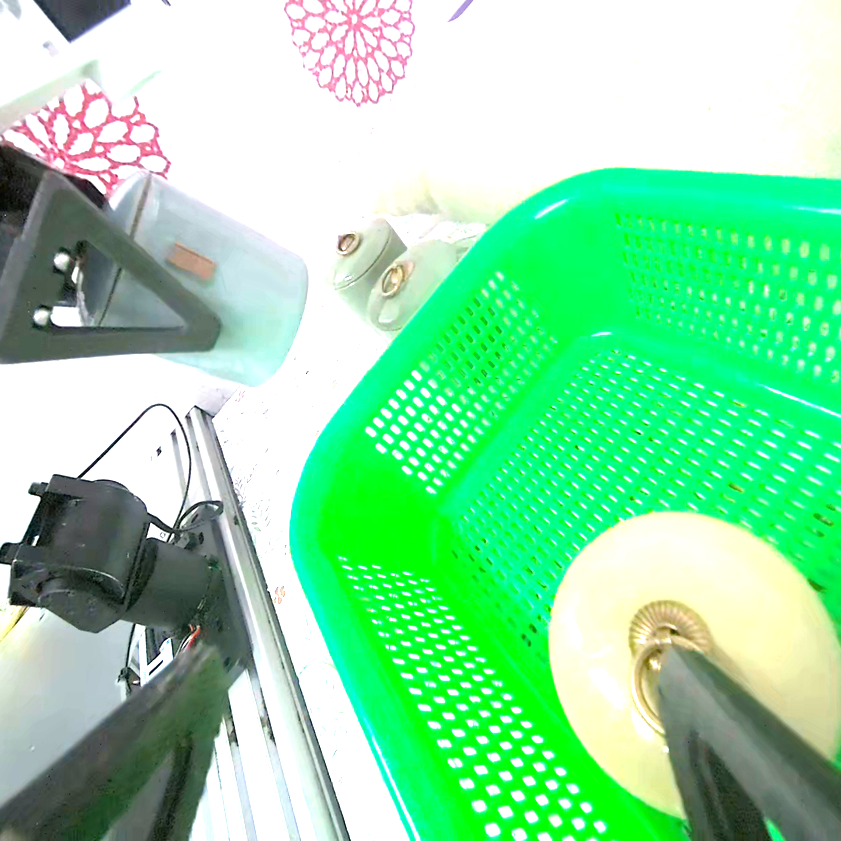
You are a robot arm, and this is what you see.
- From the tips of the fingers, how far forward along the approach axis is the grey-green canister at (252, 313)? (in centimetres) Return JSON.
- {"result_cm": 15.0}
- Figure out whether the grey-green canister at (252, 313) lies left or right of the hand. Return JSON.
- {"result": "left"}
